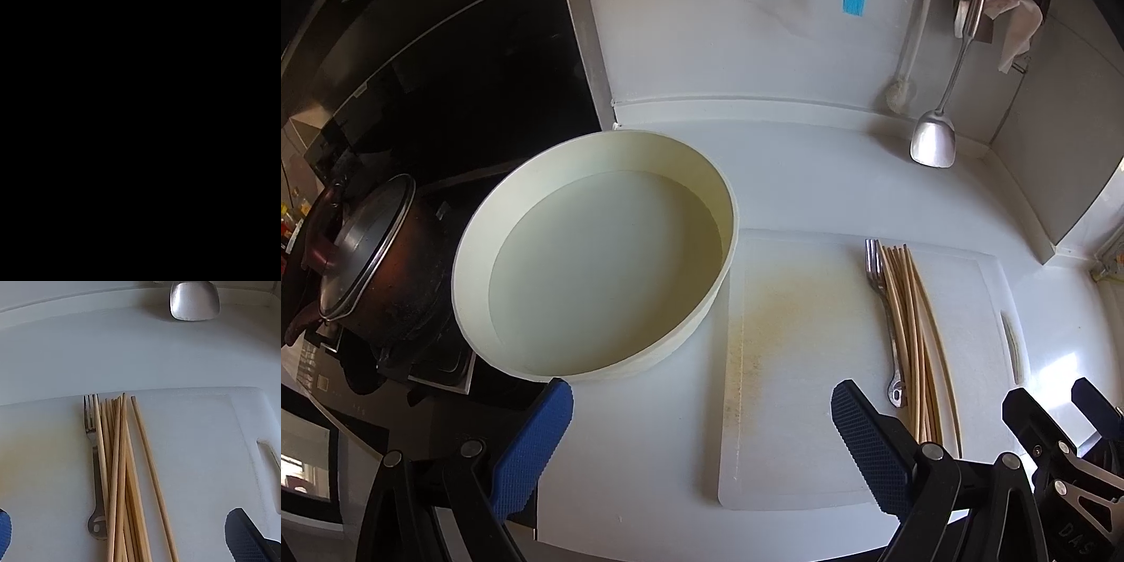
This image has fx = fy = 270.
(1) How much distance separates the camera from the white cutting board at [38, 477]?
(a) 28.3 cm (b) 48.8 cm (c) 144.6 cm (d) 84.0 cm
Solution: a
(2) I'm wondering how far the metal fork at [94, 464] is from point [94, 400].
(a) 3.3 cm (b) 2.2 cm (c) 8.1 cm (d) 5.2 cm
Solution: c
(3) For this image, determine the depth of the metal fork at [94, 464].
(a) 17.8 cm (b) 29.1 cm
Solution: b
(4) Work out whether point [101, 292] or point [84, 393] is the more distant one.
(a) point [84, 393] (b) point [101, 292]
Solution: b
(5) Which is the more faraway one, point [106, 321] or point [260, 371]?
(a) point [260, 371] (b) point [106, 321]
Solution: b
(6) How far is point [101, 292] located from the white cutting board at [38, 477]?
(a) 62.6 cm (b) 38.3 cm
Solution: b
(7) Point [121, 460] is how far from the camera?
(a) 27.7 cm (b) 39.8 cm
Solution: a
